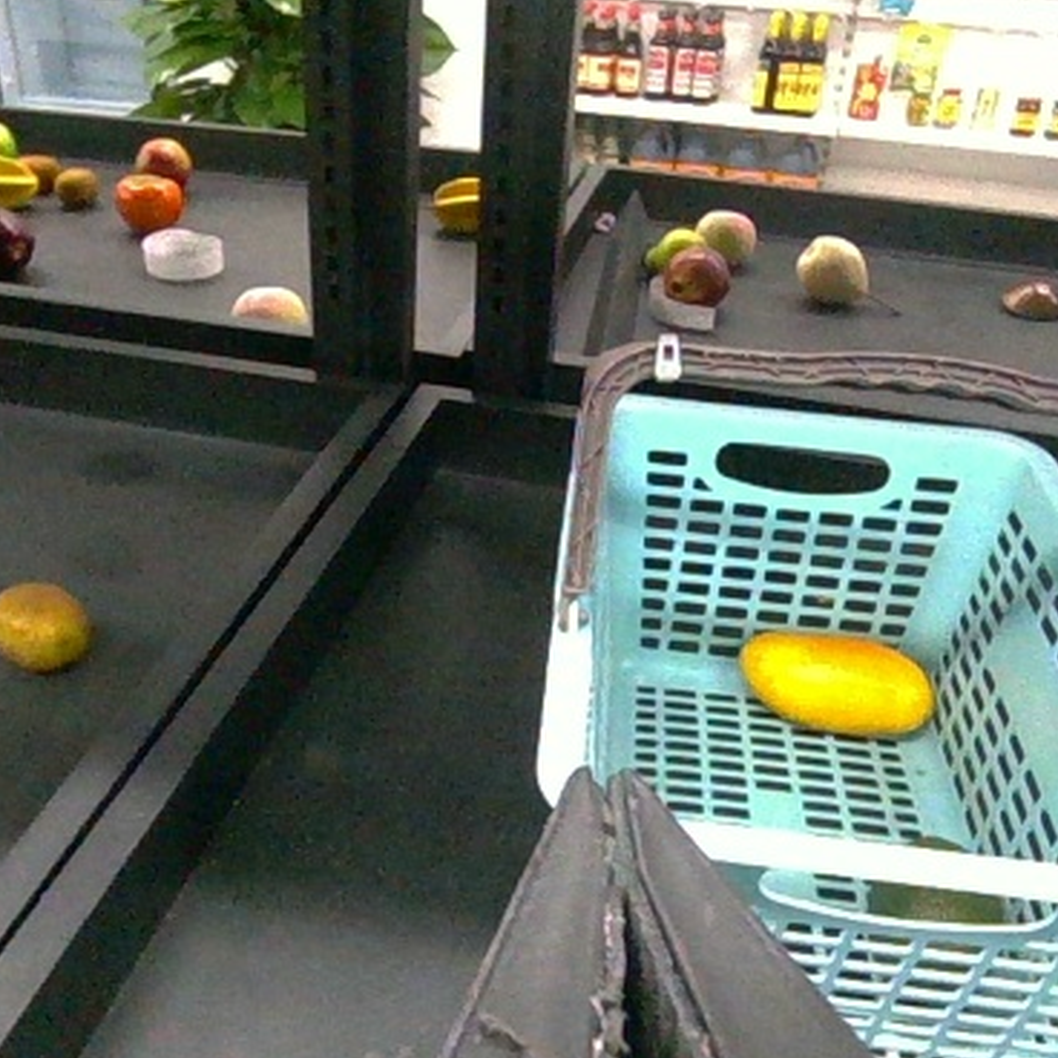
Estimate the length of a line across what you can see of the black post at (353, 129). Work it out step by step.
Real size ≈ 8.9 cm
Endpoints: (309, 129), (418, 129)
Size in pixels = 418 - 309 = 109 px
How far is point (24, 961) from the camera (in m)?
0.510
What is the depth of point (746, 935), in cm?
7.8
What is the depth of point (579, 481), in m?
0.526
